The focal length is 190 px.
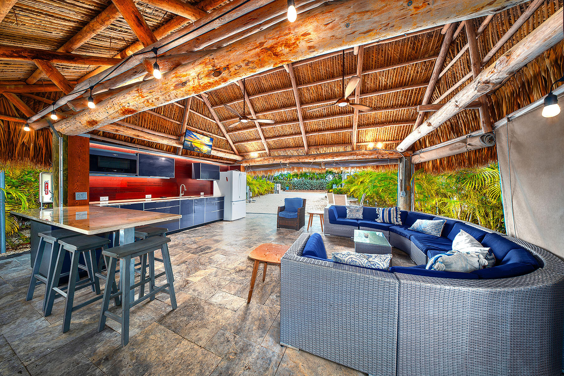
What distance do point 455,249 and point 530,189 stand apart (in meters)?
1.05

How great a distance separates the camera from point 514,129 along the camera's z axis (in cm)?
244

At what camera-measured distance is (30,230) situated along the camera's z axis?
117 inches

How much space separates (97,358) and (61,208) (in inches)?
116

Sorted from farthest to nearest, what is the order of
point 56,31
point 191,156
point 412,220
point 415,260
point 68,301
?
point 191,156
point 412,220
point 415,260
point 56,31
point 68,301

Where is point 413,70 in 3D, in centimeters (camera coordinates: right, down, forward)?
(349, -311, 495)

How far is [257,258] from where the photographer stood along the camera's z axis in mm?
2131

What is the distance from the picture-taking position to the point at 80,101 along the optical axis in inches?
121

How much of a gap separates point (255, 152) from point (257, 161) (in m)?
0.42

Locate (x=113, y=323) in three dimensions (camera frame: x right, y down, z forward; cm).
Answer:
(-176, 141, 195)

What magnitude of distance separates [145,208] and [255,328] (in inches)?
181

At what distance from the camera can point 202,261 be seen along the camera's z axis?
3461mm

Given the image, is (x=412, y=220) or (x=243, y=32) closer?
(x=243, y=32)

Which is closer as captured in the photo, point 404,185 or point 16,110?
point 16,110

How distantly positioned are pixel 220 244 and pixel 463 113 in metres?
6.13

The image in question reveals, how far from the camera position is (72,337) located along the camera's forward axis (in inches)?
68.9

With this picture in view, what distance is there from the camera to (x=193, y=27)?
209 cm

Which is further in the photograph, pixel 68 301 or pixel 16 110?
pixel 16 110

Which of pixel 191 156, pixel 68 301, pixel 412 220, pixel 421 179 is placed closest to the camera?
pixel 68 301

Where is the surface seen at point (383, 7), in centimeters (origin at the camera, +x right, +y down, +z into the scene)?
(80, -143, 148)

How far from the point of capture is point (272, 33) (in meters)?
1.77

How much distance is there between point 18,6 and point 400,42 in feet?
20.9

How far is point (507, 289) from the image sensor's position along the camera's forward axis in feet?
3.86
